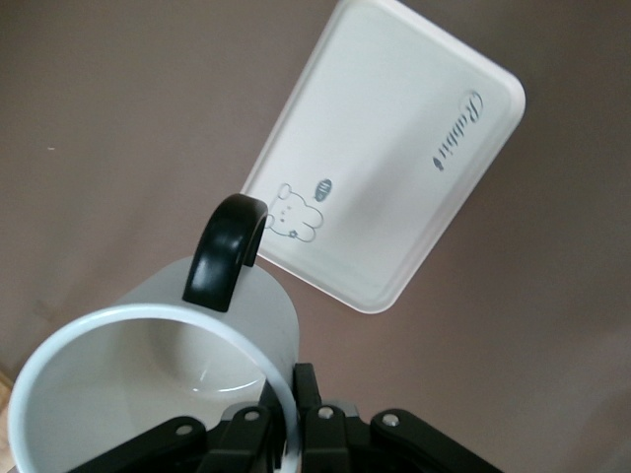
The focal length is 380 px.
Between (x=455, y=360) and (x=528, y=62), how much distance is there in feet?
1.150

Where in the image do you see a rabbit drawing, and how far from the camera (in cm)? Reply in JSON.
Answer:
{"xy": [294, 217], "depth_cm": 44.9}

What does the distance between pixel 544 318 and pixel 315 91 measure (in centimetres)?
38.0

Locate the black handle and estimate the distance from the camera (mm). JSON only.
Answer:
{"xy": [228, 251], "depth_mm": 121}

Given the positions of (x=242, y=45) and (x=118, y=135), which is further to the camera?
(x=118, y=135)

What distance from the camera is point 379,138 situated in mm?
420

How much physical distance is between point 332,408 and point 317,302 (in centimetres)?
35.5

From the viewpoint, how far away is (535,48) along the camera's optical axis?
38.7 centimetres

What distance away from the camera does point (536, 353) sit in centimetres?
47.2

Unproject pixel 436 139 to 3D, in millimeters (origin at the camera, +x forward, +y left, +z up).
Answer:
(416, -128, 111)

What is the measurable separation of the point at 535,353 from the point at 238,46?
50.3 cm

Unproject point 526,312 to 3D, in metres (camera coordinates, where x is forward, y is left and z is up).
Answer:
(0.459, -0.252, -0.087)

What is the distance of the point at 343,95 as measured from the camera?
0.411 metres

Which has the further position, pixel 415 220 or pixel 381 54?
pixel 415 220

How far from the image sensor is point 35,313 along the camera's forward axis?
1.681 ft

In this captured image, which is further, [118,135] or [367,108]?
[118,135]

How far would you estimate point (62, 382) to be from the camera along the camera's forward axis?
5.14 inches

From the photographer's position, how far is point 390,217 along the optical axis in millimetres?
441

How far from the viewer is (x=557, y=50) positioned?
15.20 inches
